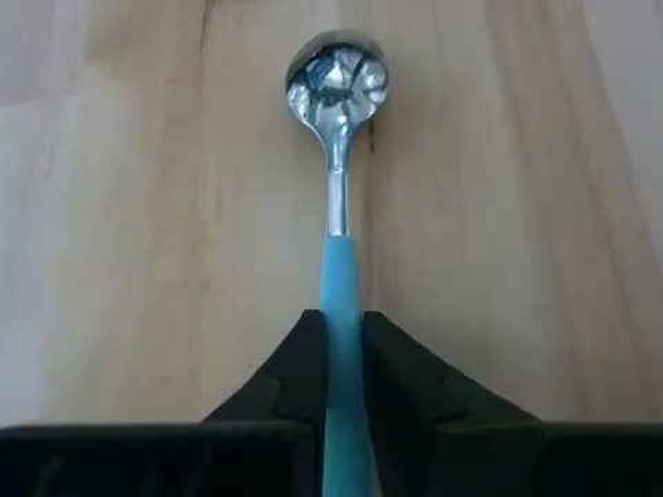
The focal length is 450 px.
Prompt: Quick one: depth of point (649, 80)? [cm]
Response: 12.4 cm

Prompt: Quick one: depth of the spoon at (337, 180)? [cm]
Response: 11.9 cm

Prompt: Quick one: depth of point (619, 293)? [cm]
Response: 10.9 cm

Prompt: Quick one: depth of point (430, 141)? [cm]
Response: 12.6 cm

